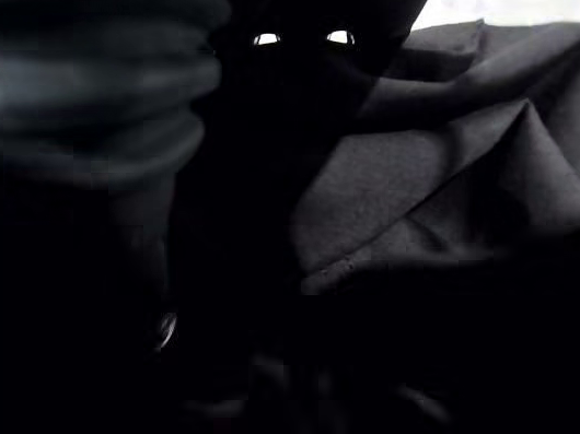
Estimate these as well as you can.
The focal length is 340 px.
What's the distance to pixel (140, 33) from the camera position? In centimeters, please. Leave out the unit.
6.2

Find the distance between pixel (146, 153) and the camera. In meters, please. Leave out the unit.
0.060

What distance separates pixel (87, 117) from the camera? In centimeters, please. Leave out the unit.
6.1

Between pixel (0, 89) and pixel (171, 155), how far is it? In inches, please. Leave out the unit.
1.1

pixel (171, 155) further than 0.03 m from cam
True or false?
true

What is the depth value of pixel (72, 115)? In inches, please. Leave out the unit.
2.4

